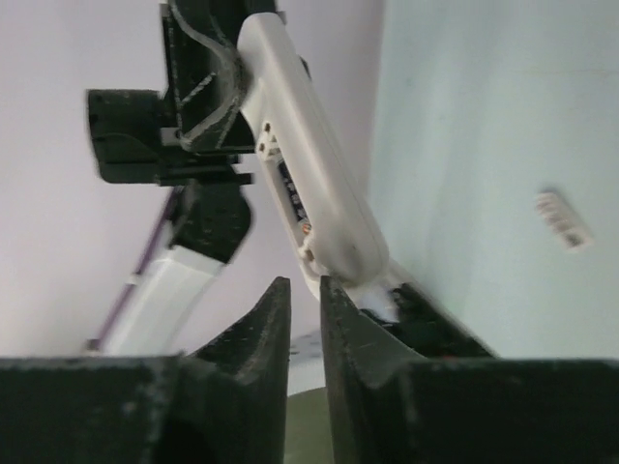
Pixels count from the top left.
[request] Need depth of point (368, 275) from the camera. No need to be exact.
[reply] 14 cm
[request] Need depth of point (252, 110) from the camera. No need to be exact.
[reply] 19 cm
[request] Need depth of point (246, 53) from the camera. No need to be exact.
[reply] 18 cm
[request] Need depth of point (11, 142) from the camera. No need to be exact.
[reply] 58 cm
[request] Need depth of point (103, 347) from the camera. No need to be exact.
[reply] 41 cm
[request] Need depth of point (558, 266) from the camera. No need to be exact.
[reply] 39 cm
